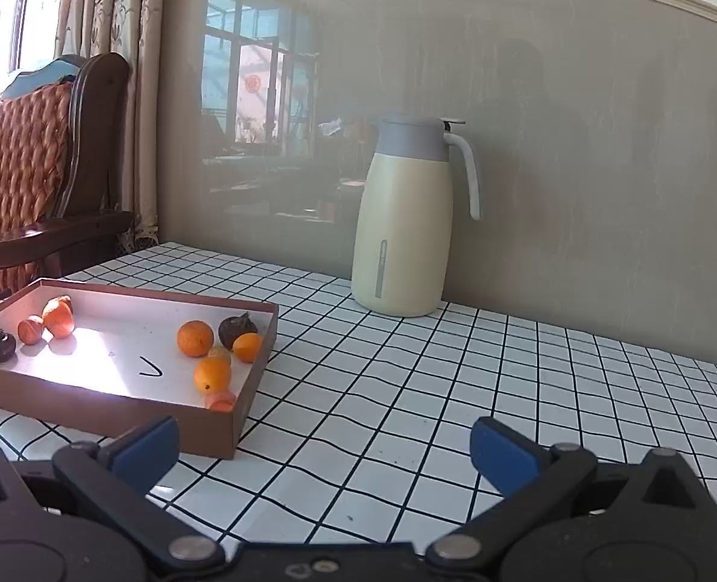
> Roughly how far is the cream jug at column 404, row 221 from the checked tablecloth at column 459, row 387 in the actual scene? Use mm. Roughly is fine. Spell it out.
two hundred twenty-five millimetres
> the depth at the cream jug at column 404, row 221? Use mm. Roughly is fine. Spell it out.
five hundred seventy millimetres
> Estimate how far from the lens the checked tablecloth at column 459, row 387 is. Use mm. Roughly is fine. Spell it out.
four hundred fifty-four millimetres
